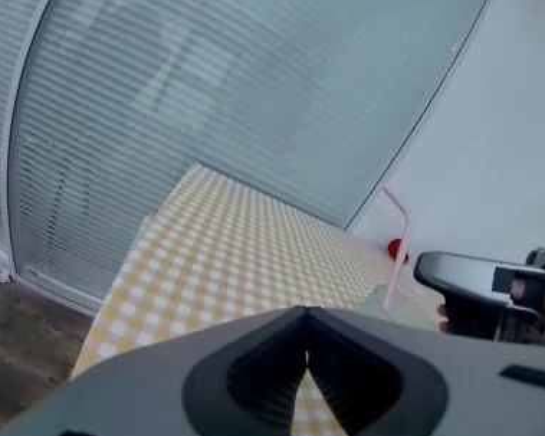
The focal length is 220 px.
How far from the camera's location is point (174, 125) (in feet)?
1.576

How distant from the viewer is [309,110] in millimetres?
505

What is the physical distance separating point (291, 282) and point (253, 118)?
39.5 cm

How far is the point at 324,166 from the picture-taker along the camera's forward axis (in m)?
0.584

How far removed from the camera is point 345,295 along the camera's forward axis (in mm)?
337

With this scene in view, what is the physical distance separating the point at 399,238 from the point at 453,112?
48.7 cm

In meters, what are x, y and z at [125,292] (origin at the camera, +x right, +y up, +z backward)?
(-0.123, -0.063, -0.163)

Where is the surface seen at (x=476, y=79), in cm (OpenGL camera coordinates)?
(67.0, 46.0, -45.4)

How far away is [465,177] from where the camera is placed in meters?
0.590

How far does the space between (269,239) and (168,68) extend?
17.46 inches

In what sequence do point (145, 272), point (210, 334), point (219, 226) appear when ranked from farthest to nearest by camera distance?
point (219, 226)
point (145, 272)
point (210, 334)

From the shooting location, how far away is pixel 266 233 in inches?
15.36

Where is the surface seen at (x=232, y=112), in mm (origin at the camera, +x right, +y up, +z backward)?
(-100, 250, -486)

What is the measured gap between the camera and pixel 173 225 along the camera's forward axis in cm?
27.5

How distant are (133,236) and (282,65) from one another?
61.7 cm

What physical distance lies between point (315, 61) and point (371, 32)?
0.597 feet

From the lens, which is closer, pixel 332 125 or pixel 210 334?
pixel 210 334

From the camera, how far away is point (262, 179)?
580 millimetres

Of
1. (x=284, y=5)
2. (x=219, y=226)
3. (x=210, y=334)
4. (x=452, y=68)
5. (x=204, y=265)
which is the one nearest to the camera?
(x=210, y=334)

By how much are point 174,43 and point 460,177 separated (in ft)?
3.140

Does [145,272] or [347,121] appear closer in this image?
[145,272]

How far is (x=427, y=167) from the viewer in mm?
607

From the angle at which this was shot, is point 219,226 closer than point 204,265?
No
